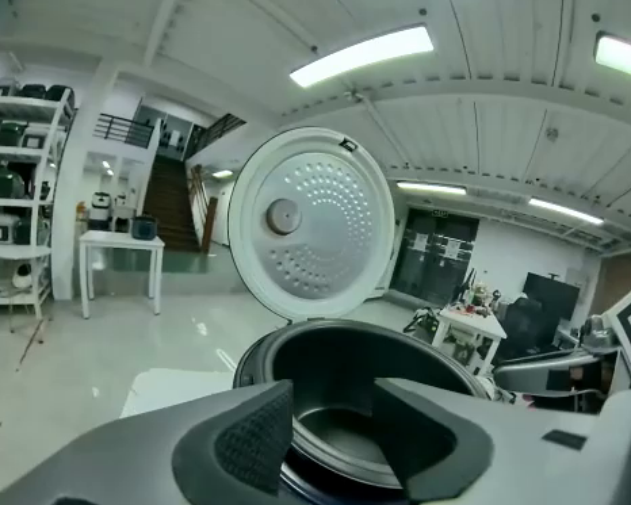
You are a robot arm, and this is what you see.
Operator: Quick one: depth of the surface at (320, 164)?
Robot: roughly 27.2 cm
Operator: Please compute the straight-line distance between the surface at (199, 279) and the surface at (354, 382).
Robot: roughly 317.1 cm
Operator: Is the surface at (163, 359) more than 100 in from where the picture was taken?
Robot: no
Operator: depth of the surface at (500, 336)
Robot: roughly 117.7 cm
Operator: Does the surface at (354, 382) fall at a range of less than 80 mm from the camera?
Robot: no
